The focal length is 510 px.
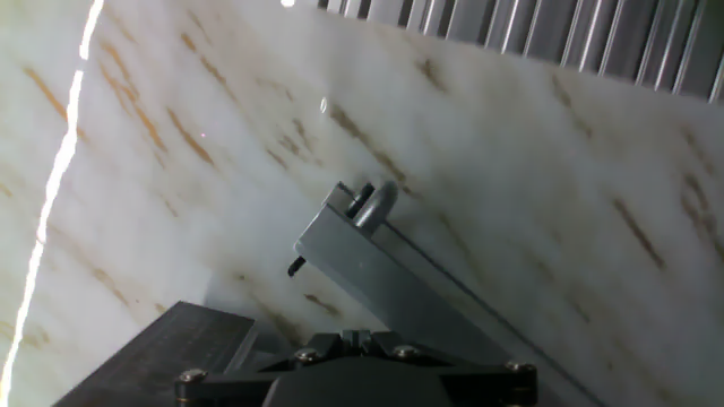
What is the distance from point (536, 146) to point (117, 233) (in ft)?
1.410

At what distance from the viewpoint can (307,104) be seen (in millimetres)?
503

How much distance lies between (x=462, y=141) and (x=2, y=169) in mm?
454

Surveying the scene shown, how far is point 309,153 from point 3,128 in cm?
29.7

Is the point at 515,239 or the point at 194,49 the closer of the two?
the point at 194,49

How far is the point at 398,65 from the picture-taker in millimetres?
502

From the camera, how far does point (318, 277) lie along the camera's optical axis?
1.719 ft

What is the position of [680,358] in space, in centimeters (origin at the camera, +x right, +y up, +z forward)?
(33.6, -17.1, 54.7)

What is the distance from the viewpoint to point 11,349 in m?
0.524

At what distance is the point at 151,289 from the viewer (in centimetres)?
52.1

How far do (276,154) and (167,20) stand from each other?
0.162 metres

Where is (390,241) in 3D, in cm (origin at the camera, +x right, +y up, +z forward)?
(2.6, -4.4, 52.2)

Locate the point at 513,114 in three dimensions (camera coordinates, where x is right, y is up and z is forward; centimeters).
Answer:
(14.7, 8.4, 51.1)

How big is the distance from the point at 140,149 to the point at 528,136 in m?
0.385

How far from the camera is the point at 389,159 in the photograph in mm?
513

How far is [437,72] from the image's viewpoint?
0.504 metres

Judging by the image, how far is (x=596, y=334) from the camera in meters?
0.541

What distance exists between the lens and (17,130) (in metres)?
0.498

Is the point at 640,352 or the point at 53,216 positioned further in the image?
the point at 640,352

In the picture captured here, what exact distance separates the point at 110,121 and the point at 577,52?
0.463 meters
